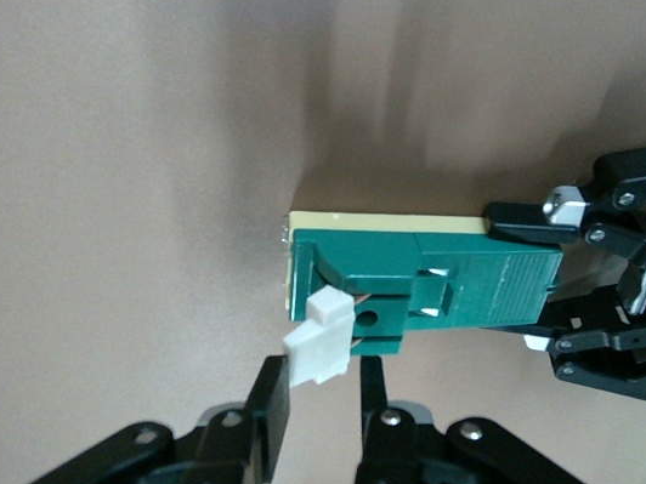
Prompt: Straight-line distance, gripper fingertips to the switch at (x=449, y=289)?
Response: 0.070 meters

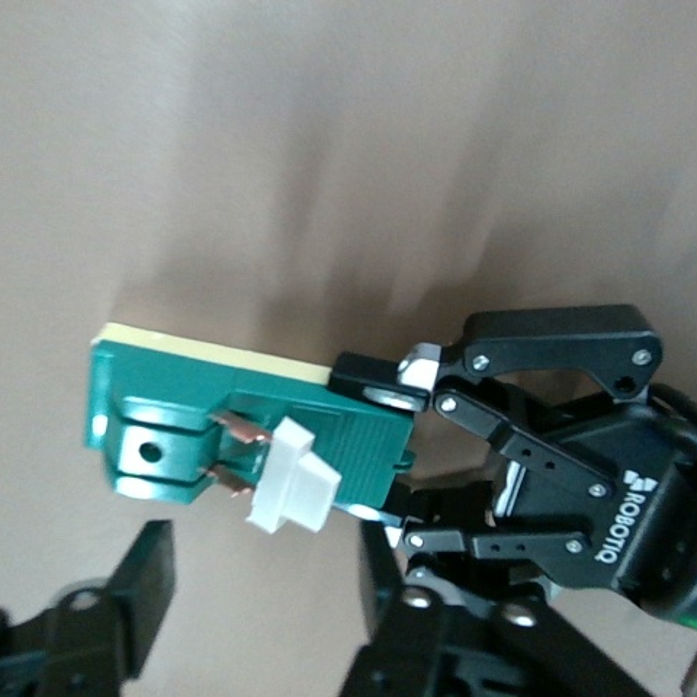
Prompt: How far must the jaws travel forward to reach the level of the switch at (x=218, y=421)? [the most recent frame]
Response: 0.030 meters

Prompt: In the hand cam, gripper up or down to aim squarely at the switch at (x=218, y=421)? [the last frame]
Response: up

